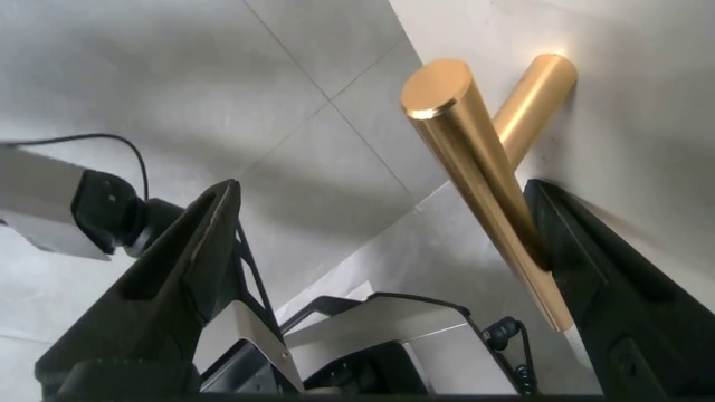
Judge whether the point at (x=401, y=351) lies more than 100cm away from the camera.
no
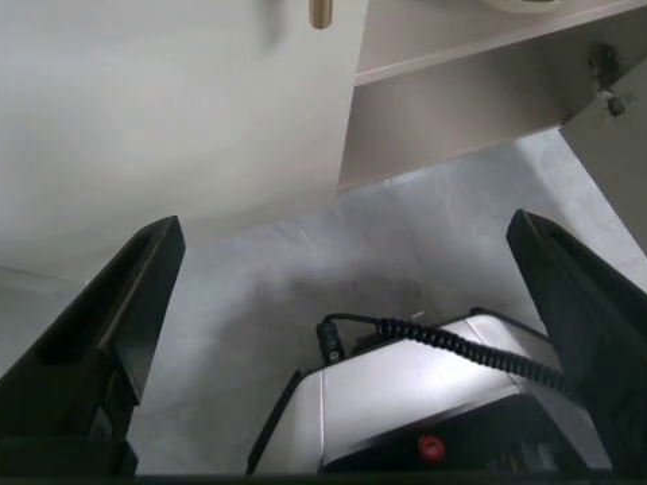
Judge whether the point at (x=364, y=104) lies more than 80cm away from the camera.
no
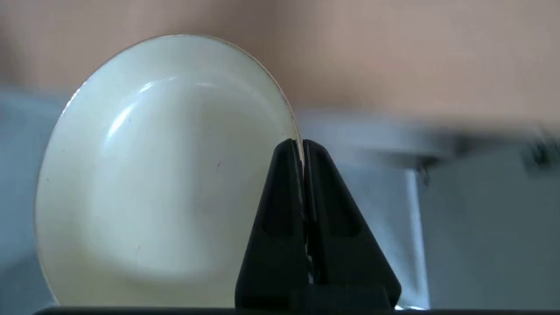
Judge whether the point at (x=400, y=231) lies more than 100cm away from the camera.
no
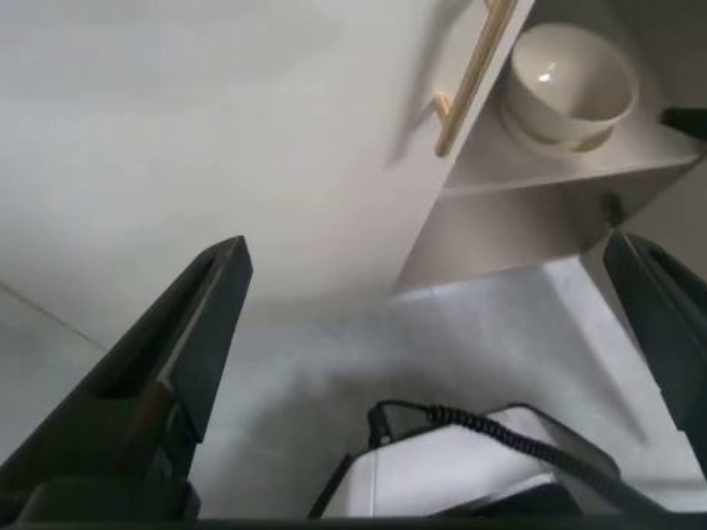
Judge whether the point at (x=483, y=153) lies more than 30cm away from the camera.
yes
